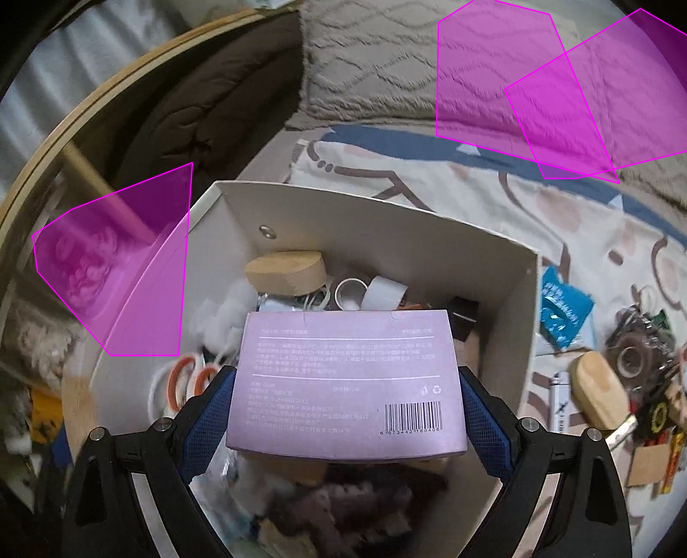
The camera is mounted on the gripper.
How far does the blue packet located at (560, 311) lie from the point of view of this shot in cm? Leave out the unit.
18.1
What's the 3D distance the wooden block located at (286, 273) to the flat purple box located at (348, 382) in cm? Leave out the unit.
14.3
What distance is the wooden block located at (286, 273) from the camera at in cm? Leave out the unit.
22.2
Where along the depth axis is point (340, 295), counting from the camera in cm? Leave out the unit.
22.5
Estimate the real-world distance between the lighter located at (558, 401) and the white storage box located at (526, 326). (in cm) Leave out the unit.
12.6
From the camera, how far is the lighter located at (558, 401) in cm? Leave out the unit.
16.2
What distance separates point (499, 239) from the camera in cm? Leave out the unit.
13.4
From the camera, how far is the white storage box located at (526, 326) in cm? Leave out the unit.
11.7
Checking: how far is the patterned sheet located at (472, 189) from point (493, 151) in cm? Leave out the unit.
11.5
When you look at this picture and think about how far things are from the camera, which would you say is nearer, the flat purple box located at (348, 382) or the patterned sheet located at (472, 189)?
flat purple box
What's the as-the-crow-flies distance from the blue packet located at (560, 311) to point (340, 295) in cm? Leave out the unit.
20.4
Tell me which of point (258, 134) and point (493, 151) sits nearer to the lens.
point (493, 151)
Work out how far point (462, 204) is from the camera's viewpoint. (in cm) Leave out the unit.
28.1
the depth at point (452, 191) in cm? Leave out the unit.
28.6
